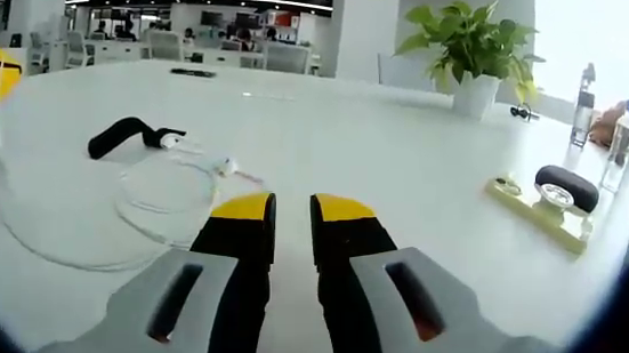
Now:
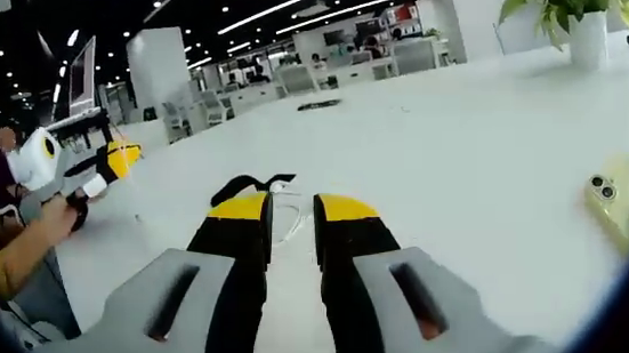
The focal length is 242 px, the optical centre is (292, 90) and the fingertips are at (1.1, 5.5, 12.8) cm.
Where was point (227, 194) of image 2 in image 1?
[111, 139]
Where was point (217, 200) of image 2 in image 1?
[97, 144]
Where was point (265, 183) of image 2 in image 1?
[155, 132]
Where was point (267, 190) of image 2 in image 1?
[159, 142]
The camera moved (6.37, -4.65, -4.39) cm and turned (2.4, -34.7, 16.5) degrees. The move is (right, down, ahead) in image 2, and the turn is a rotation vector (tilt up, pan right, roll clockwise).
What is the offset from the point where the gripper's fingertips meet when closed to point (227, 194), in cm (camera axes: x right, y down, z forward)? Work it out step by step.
Same point in image 1: (111, 139)
Lens distortion: too large to triangulate
Depth by eye ≈ 26.9 cm
Right of the camera ≈ -7.9 cm
Down from the camera ≈ 12.8 cm
From the fingertips = (right, down, depth) − fingertips = (-7.9, 12.8, 26.9) − (1.1, 5.5, 12.8) = (-9.0, 7.3, 14.1) cm
Is that point where the fingertips would close? no
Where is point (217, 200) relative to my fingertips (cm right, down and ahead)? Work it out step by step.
Same point in image 1: (97, 144)
Lens distortion: too large to triangulate
Depth by eye ≈ 26.7 cm
Right of the camera ≈ -9.3 cm
Down from the camera ≈ 13.6 cm
From the fingertips = (right, down, depth) − fingertips = (-9.3, 13.6, 26.7) − (1.1, 5.5, 12.8) = (-10.4, 8.1, 13.9) cm
Is that point where the fingertips would close? no
